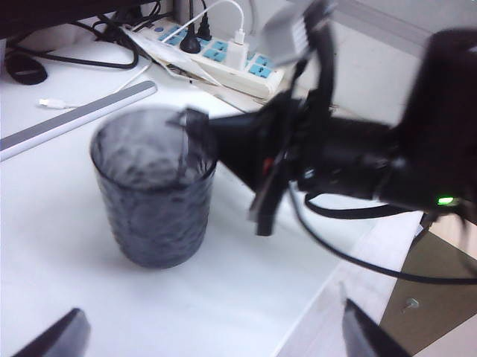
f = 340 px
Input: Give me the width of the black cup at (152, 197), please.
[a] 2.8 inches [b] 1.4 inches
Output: [a] 2.8 inches
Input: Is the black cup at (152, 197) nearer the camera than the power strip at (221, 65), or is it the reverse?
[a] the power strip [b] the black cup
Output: [b] the black cup
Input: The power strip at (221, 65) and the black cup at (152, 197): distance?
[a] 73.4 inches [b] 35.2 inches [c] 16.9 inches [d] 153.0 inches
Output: [c] 16.9 inches
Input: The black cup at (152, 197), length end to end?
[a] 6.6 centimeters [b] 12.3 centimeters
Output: [b] 12.3 centimeters
